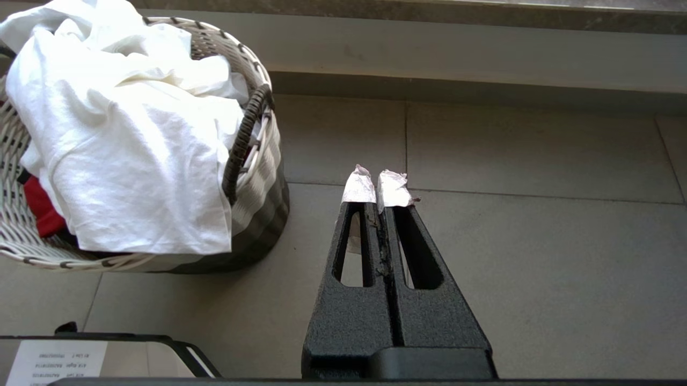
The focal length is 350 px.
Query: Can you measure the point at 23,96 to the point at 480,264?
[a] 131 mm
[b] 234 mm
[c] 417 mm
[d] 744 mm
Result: [d]
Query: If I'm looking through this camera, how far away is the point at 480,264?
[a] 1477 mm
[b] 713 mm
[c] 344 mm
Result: [b]
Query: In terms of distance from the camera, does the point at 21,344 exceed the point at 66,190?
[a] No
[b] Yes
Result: [b]
